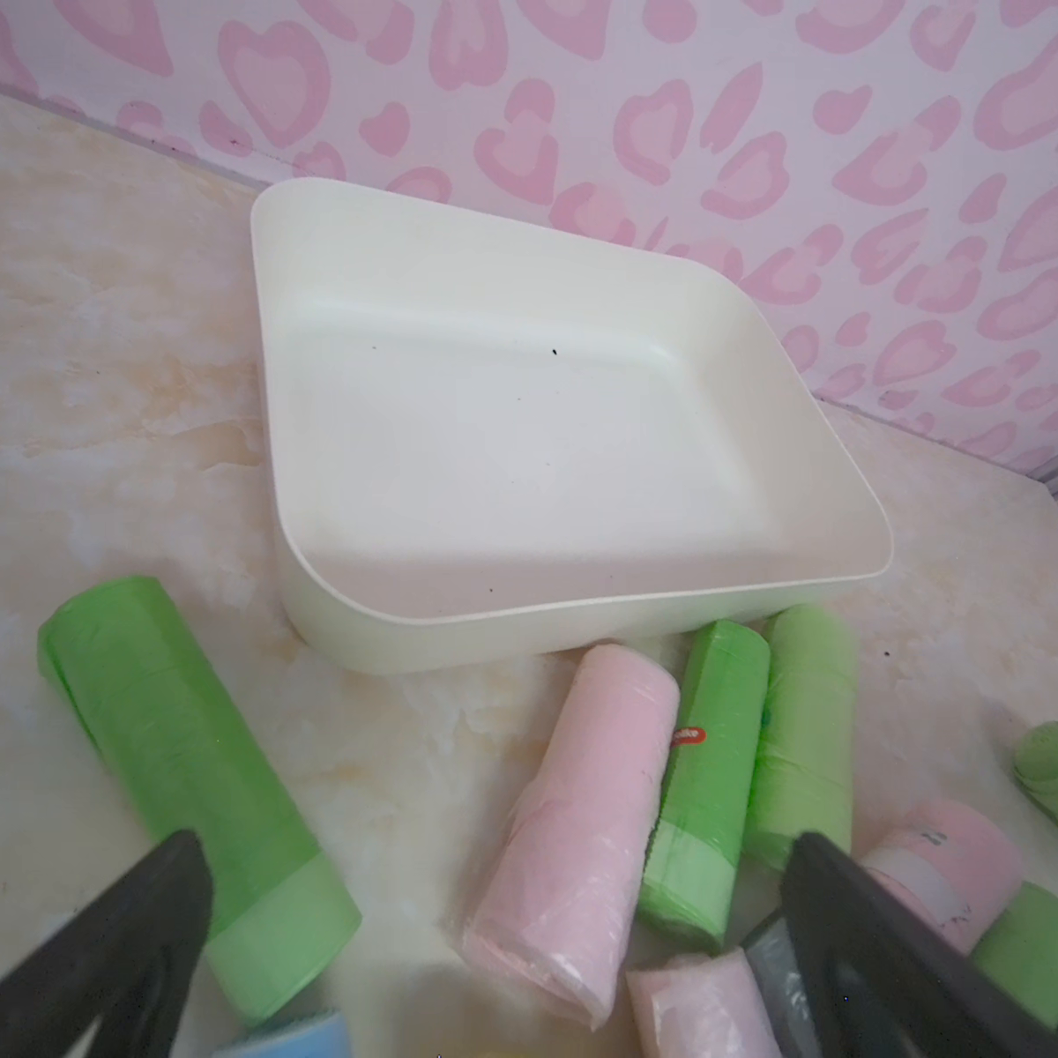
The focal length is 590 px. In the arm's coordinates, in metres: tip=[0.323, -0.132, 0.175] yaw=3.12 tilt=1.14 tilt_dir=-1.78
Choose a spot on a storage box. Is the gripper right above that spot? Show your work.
Storage box: at (537, 631)
Going straight down, the gripper lands at: (342, 926)
Gap right in the picture: about 0.068 m
Gap up in the picture: about 0.105 m
Picture right, in the arm's axes = (cos(yaw), sin(yaw)) = (cos(3.12), sin(3.12)) = (-1.000, 0.022)
Picture up, in the arm's axes = (-sin(yaw), cos(yaw)) = (-0.022, -1.000)
Move = gap right * picture right + gap up * picture up = 0.068 * (-1.000, 0.022) + 0.105 * (-0.022, -1.000) = (-0.070, -0.104) m
Goal = tip + move = (0.323, -0.132) + (-0.070, -0.104) = (0.253, -0.236) m
Length of the move = sqrt((-0.070)^2 + (-0.104)^2) = 0.125 m
Lined up (within 0.02 m)? 0.125 >= 0.02, so no
